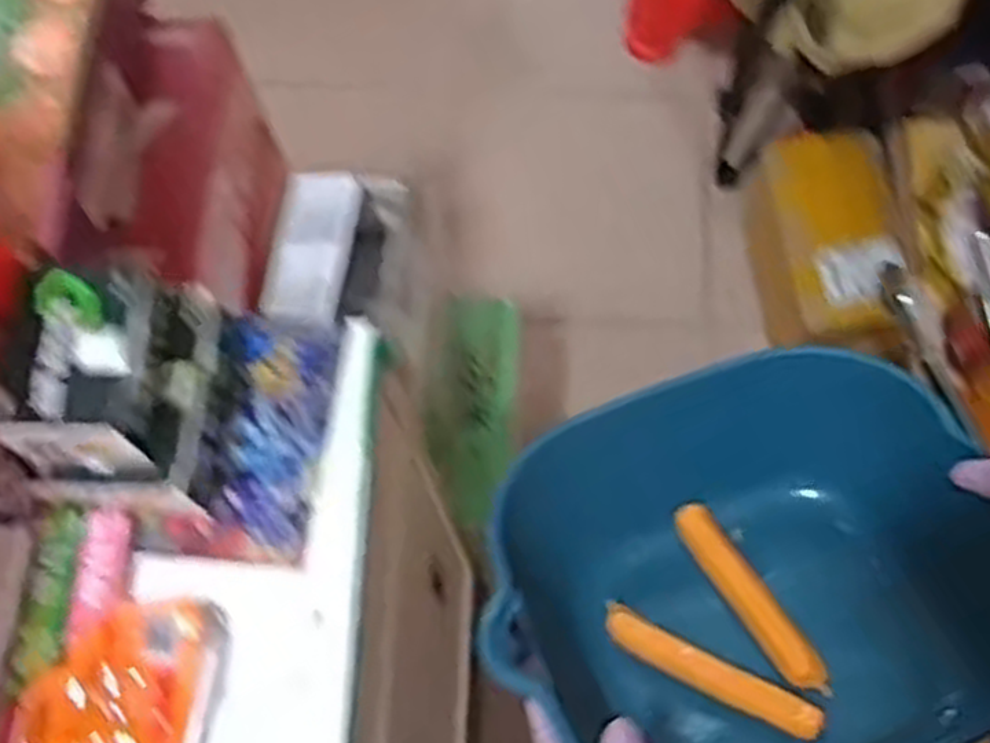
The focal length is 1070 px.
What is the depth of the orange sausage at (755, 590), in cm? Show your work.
Opposite edges: (682, 505), (826, 695)
Actual size: about 13.1 cm
Apparent size = sqrt((826 - 682)^2 + (695 - 505)^2) = 238 px
Distance = focal length * actual size / apparent size = 1070 * 13.1 / 238 = 58.9 cm
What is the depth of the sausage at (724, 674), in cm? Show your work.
Opposite edges: (606, 620), (821, 731)
Actual size: about 12.6 cm
Apparent size = sqrt((821 - 606)^2 + (731 - 620)^2) = 242 px
Distance = focal length * actual size / apparent size = 1070 * 12.6 / 242 = 55.7 cm
